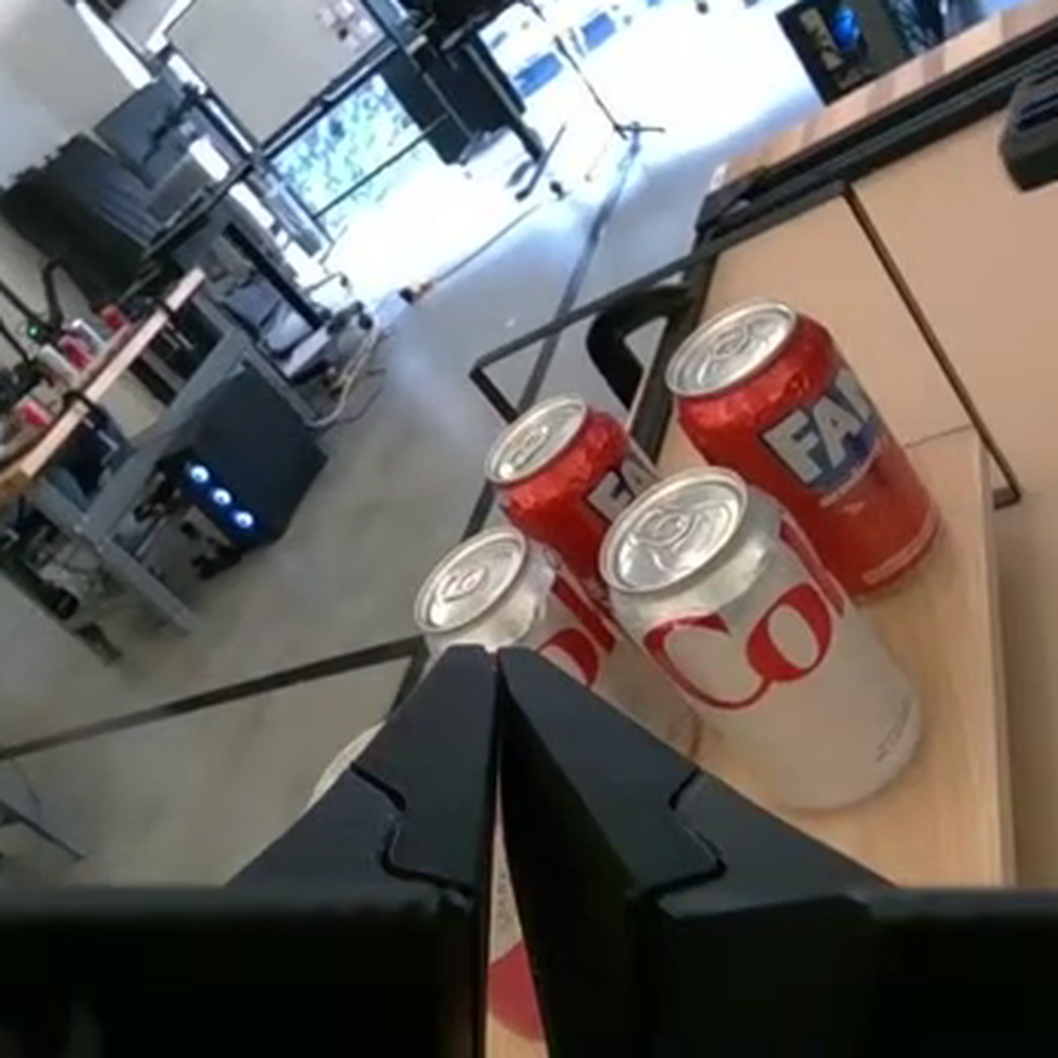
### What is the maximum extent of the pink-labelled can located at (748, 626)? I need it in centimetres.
12.9 centimeters

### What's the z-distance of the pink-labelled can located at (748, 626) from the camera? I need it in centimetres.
30.8 centimeters

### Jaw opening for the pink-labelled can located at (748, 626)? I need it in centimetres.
6.0 centimeters

